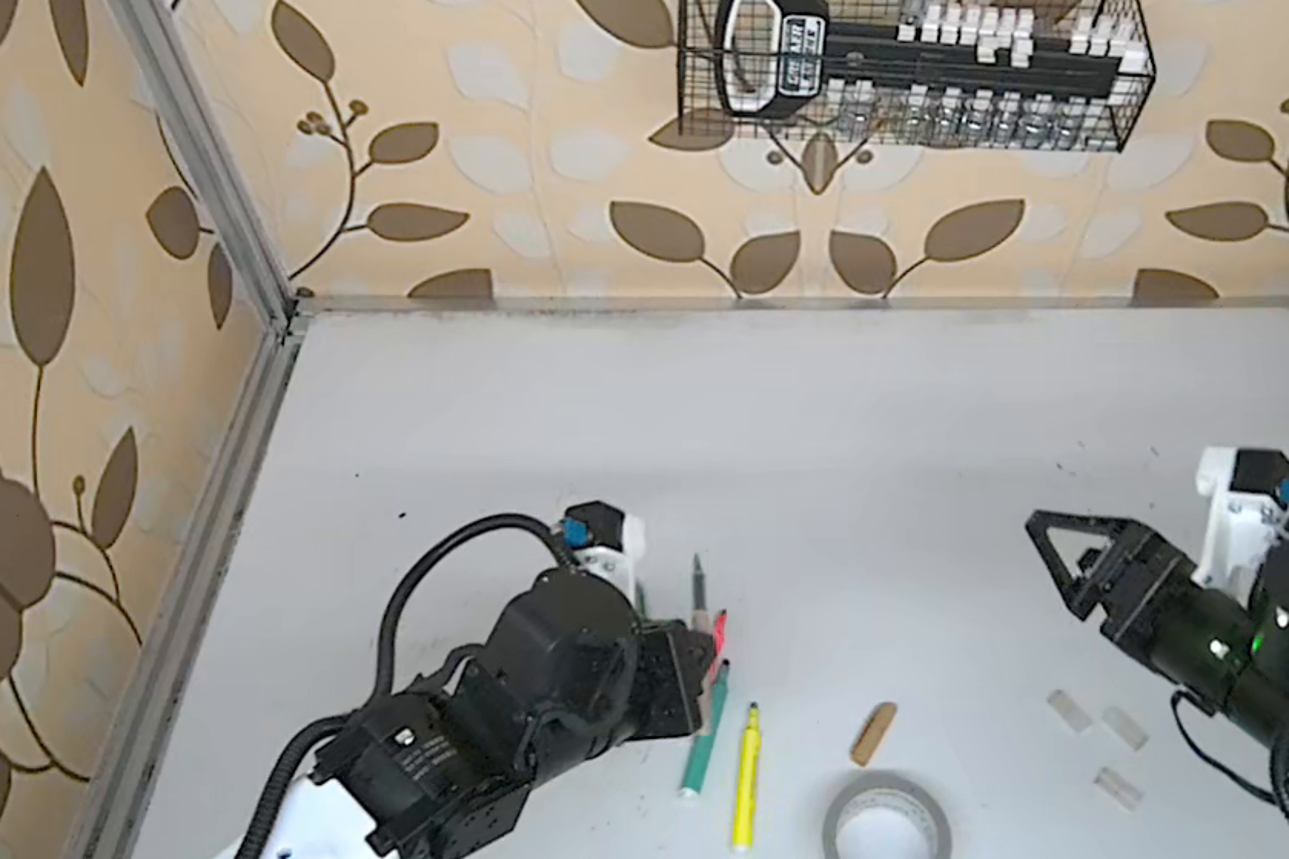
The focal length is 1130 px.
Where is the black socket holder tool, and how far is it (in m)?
(779, 53), 0.853 m
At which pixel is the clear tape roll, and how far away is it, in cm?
(888, 844), 86.3 cm
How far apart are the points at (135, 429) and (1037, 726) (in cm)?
82.1
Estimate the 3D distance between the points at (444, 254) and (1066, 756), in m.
0.795
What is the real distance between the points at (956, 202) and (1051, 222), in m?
0.101
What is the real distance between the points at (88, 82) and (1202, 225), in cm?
105.0
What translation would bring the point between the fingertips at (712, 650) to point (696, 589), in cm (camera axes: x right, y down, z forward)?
-1.1, -4.0, 1.5
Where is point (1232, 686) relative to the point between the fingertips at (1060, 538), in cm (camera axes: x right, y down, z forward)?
5.5, 6.5, -13.3
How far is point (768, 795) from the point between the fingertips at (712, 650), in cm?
18.2
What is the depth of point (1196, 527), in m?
0.656
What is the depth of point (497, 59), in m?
1.033
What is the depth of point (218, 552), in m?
1.065
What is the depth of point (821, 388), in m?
1.230
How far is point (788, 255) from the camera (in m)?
1.220
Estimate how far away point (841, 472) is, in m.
1.079
